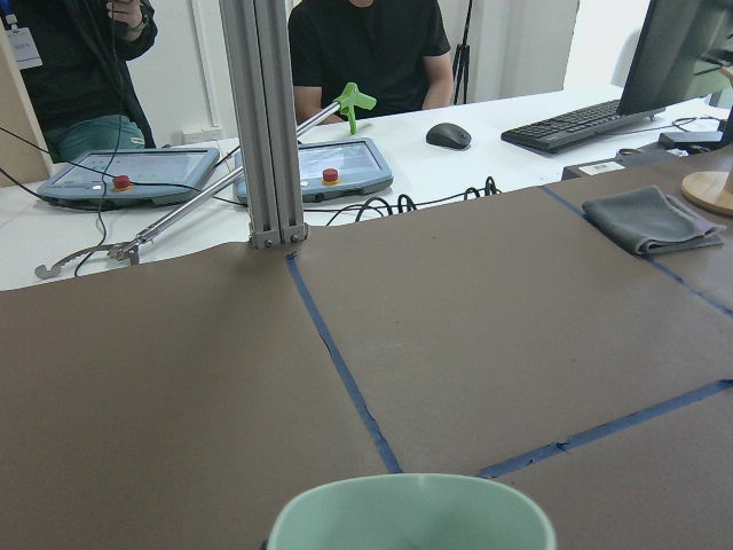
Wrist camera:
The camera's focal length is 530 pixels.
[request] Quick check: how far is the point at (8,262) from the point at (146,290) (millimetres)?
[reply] Best guess: 410 mm.
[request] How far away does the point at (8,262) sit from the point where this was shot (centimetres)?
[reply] It's 84.1 cm away.
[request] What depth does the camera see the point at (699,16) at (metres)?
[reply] Its depth is about 0.920 m.
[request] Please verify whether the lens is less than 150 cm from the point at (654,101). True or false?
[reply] True.
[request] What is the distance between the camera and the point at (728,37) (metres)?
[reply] 1.007 m, roughly.
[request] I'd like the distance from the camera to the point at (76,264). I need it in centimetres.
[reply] Close to 82.9 cm.
